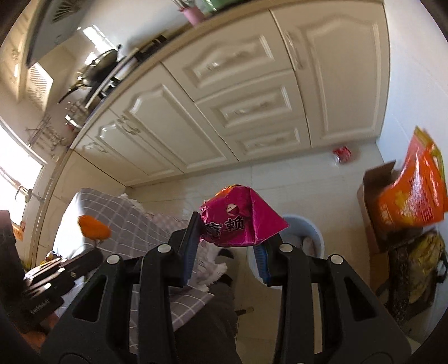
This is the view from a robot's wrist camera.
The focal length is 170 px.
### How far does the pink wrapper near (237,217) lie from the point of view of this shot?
100 millimeters

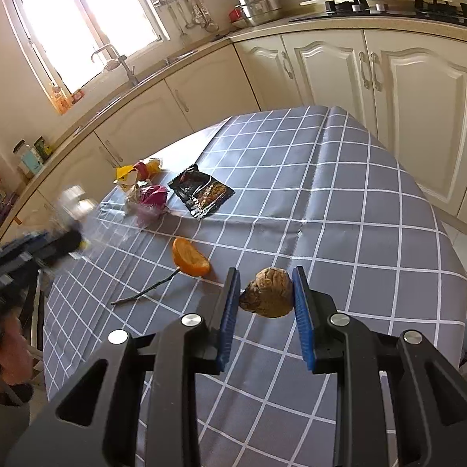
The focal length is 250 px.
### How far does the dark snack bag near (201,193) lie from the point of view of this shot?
296 millimeters

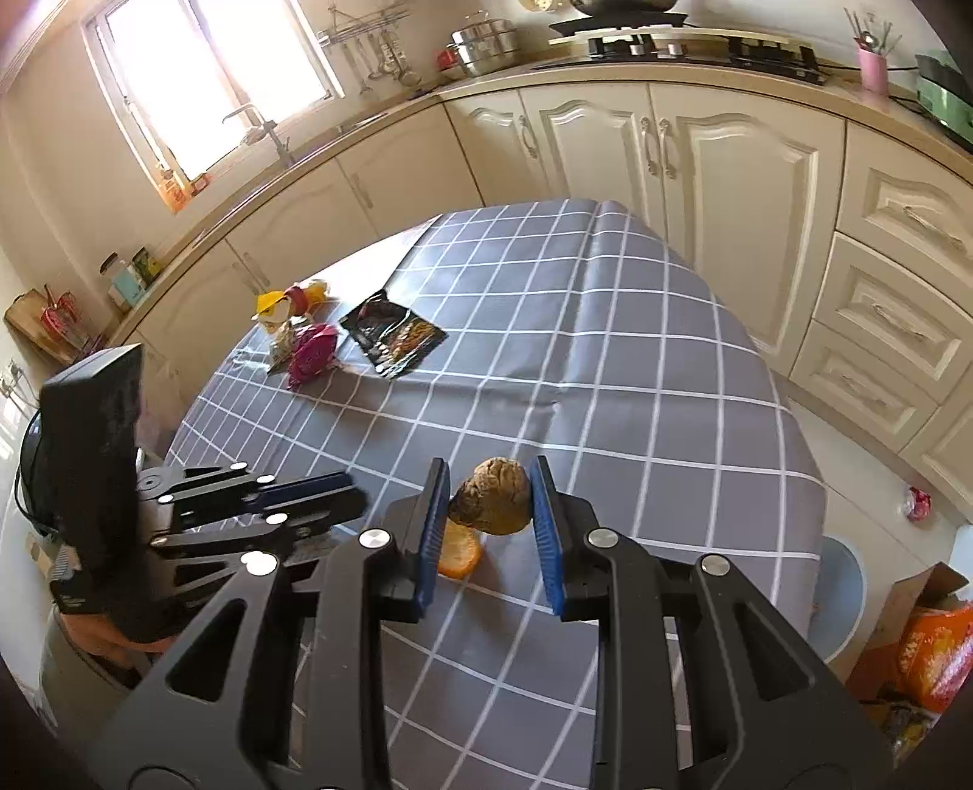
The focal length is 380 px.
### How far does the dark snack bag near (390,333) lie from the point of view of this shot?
284 millimeters

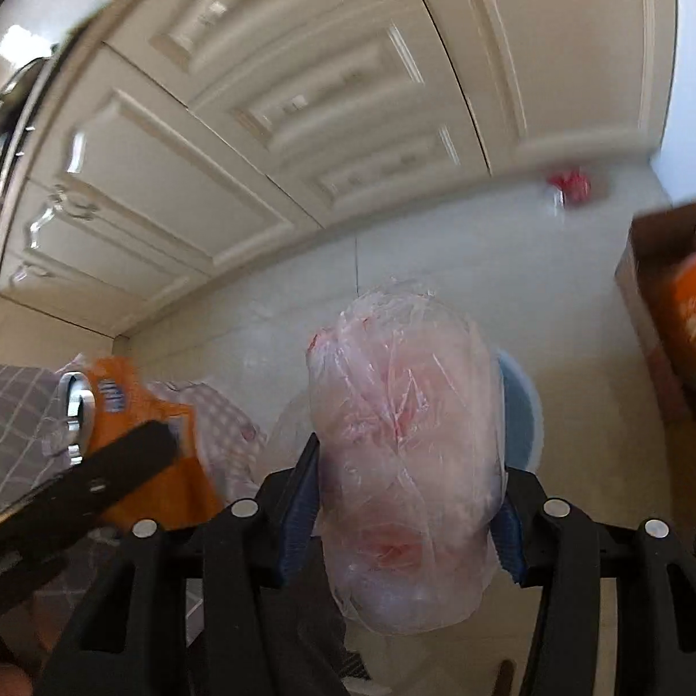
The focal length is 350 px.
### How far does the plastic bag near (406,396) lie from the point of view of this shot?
93 millimeters

